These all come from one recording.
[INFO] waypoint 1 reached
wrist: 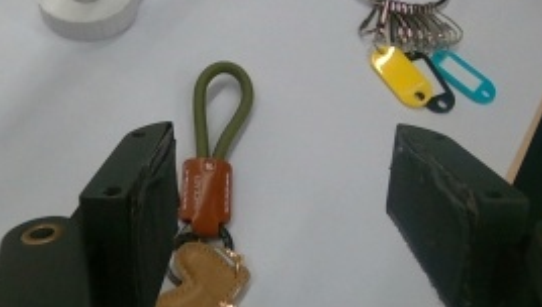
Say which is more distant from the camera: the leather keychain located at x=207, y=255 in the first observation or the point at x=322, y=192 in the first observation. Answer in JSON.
{"value": "point at x=322, y=192 in the first observation"}
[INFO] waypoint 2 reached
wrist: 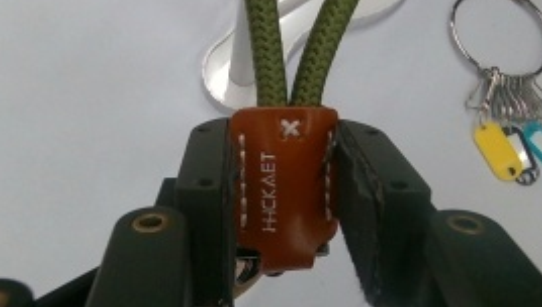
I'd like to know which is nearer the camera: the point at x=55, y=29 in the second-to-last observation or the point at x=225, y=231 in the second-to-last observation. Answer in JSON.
{"value": "point at x=225, y=231 in the second-to-last observation"}
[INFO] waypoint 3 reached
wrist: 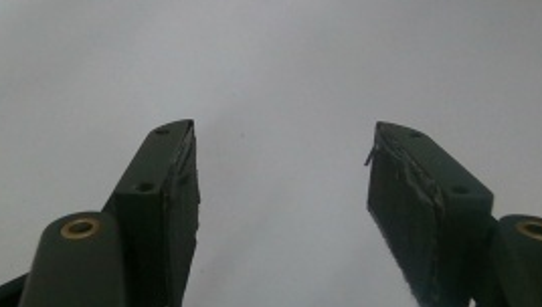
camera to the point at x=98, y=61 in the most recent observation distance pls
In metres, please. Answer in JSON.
{"value_m": 0.190}
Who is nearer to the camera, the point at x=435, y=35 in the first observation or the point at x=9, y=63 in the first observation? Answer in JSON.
{"value": "point at x=9, y=63 in the first observation"}
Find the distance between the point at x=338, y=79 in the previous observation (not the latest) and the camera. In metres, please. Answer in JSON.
{"value_m": 0.337}
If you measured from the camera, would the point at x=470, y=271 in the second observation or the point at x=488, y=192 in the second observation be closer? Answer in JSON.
{"value": "point at x=470, y=271 in the second observation"}
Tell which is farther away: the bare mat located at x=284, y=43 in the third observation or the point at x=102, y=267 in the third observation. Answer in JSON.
{"value": "bare mat located at x=284, y=43 in the third observation"}
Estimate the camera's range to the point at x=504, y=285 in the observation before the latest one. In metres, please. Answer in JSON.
{"value_m": 0.062}
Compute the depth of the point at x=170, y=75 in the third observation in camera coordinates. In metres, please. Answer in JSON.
{"value_m": 0.195}
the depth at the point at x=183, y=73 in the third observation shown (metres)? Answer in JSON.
{"value_m": 0.197}
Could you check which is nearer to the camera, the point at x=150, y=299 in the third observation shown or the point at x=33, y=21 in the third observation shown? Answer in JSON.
{"value": "point at x=150, y=299 in the third observation shown"}
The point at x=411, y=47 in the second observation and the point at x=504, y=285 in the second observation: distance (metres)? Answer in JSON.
{"value_m": 0.319}
